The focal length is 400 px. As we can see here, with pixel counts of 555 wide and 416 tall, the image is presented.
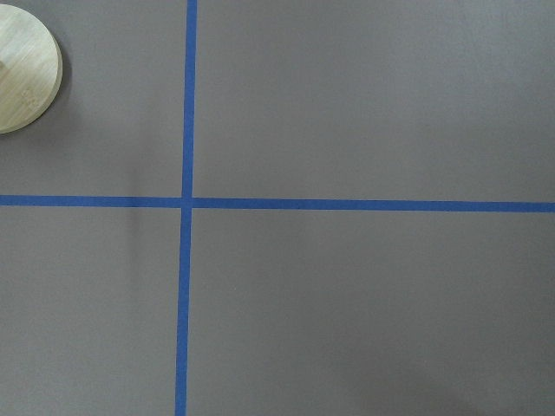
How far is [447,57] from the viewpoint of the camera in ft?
1.343

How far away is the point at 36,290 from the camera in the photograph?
0.372m

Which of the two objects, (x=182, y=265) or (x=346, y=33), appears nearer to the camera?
(x=182, y=265)

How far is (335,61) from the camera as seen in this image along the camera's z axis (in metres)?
0.404

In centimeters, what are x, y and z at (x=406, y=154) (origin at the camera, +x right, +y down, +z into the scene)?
(12.7, -5.5, 39.9)

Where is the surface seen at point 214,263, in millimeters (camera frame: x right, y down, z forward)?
(-60, 51, 382)

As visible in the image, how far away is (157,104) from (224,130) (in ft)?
0.228

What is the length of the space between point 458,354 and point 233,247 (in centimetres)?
23.7

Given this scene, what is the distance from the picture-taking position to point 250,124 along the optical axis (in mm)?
394

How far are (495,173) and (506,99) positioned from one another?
0.257 feet

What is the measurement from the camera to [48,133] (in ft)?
1.261

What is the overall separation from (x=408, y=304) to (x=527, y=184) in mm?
172

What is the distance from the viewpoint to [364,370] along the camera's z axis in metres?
0.380

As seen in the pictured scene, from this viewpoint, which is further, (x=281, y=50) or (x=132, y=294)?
(x=281, y=50)

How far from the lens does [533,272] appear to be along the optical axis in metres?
0.395

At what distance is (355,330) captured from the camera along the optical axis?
382 millimetres

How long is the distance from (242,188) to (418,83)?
206 mm

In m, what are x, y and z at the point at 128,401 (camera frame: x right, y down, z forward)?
(-0.136, 0.175, 0.367)

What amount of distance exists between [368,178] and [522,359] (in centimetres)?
22.9

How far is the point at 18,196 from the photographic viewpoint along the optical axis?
14.90 inches
